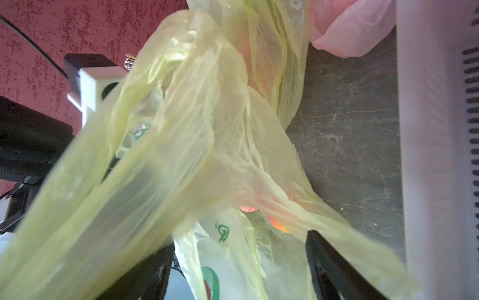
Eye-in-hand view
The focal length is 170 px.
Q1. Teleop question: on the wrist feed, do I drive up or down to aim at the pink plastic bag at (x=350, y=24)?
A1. Up

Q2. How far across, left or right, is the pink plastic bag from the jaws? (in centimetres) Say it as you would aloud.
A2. Right twelve centimetres

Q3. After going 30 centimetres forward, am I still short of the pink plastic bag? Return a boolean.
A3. False

